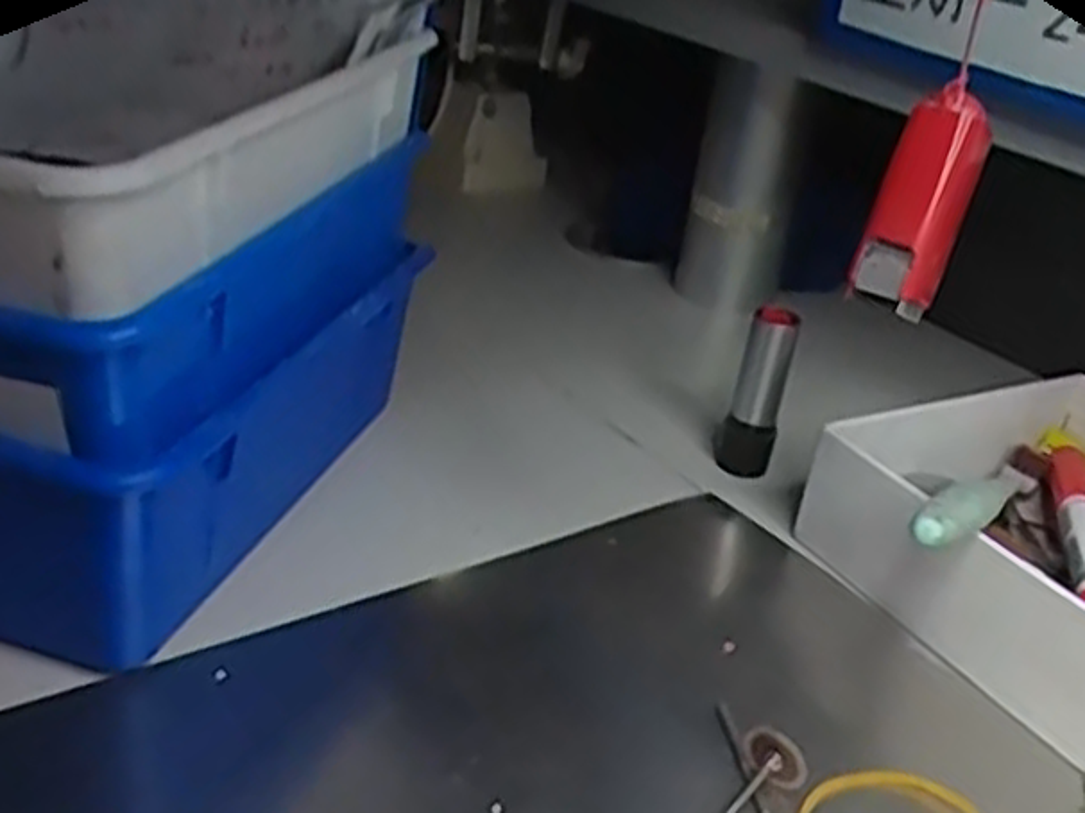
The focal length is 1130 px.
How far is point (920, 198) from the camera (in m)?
0.234
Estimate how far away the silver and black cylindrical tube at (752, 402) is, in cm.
39.1
